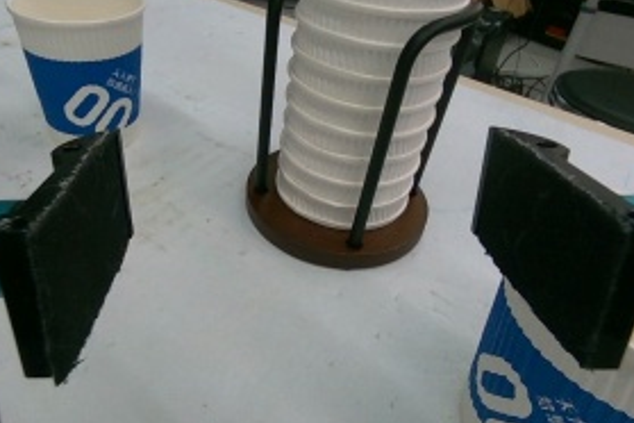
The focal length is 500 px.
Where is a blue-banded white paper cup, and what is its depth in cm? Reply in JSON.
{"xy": [101, 96], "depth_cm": 29.5}
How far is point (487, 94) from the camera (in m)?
0.45
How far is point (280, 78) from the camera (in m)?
0.44
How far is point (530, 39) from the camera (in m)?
2.66
